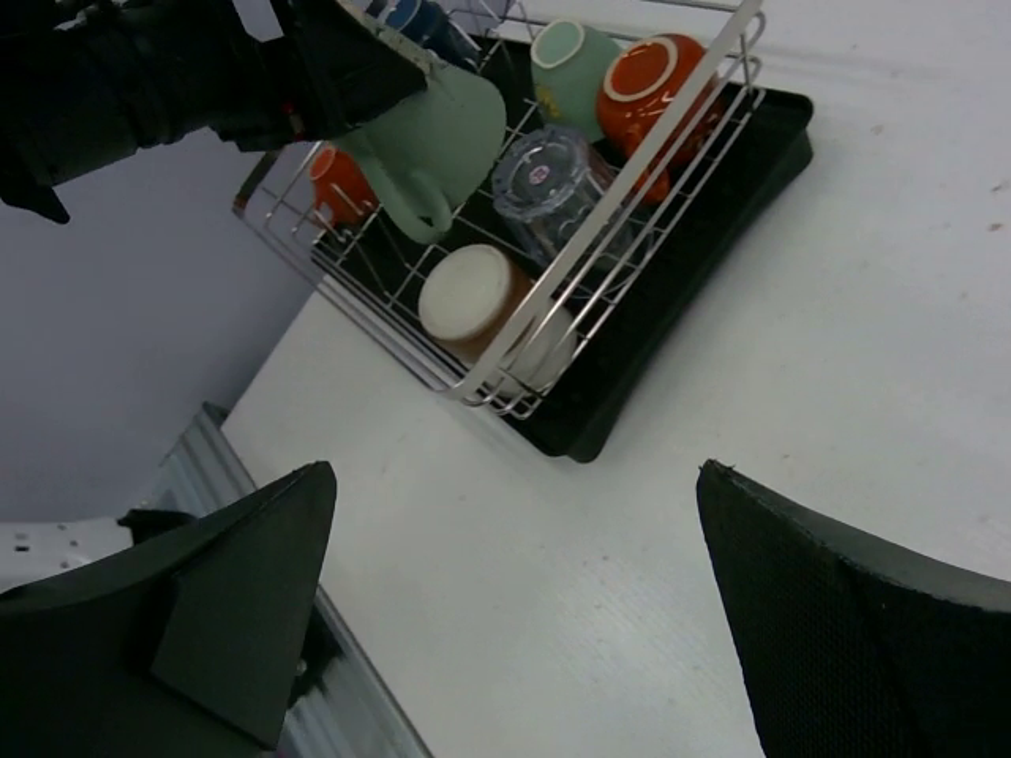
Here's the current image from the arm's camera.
gripper opening for the green mug seen at column 427, row 153 (centimeters): 7.1
the orange cup seen at column 342, row 188 camera distance (centimeters): 58.9
